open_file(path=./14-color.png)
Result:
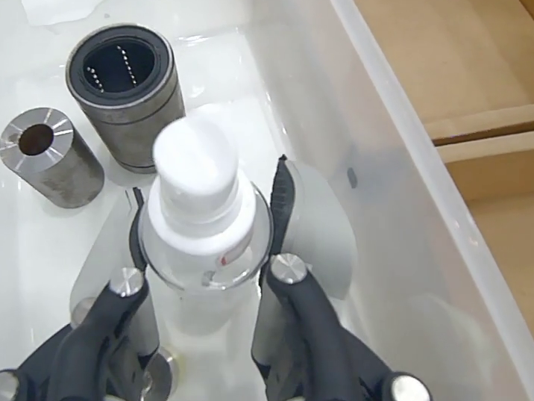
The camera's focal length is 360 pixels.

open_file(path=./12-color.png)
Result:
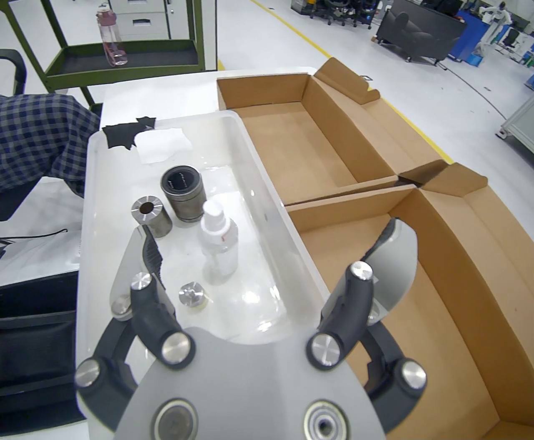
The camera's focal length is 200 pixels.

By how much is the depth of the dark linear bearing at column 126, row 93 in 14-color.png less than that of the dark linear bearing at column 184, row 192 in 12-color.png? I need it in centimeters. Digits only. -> 8.7
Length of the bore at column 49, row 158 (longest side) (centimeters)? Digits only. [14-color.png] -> 5.8
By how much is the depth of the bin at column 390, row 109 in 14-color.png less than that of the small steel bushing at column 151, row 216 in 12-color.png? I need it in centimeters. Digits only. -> 12.5
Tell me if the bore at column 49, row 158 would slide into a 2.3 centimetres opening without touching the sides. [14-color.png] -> No
